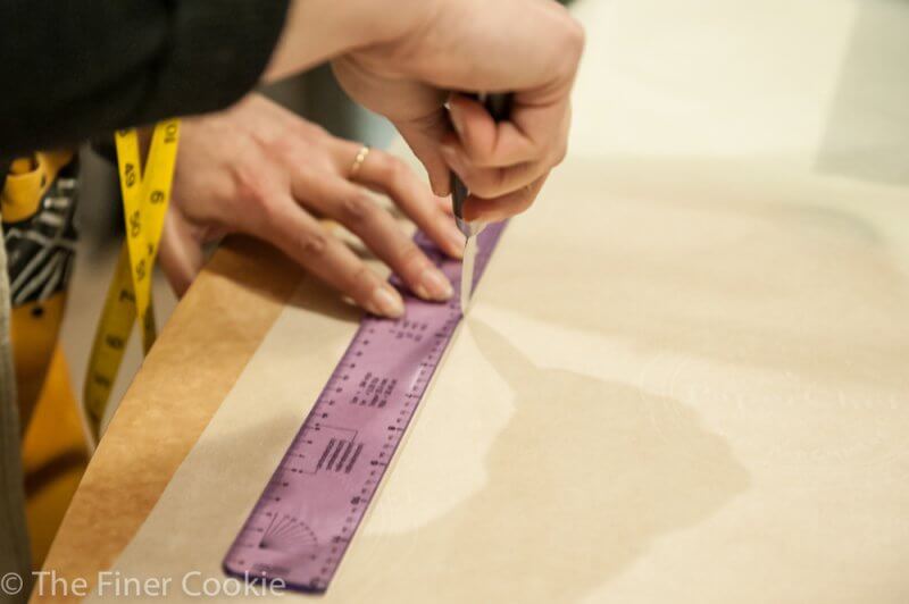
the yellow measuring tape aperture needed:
18 millimeters
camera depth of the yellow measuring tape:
834 millimeters
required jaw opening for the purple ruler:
43 millimeters
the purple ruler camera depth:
751 millimeters
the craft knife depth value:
729 millimeters
